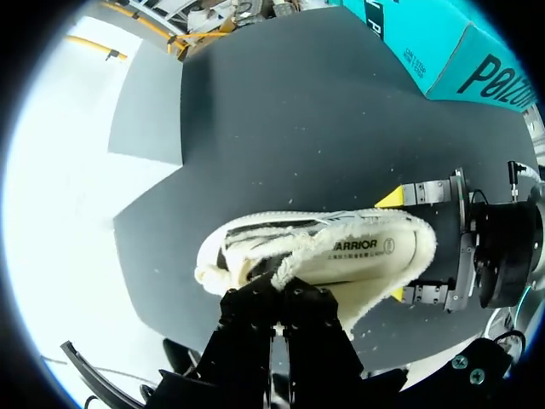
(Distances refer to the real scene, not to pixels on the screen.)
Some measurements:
Between the spot at pixel (x=305, y=138) and the spot at pixel (x=409, y=211), the distance is 15.1 centimeters.
Of the spot at pixel (x=305, y=138) and the spot at pixel (x=152, y=290), the shallower in depth is the spot at pixel (x=305, y=138).
In camera coordinates, the spot at pixel (x=409, y=211) has a depth of 16.6 centimeters.
From the viewpoint of this photo, the spot at pixel (x=230, y=66) is 23.6 centimeters away.
The estimated depth of the spot at pixel (x=411, y=139) from the camera is 15.9 centimeters.
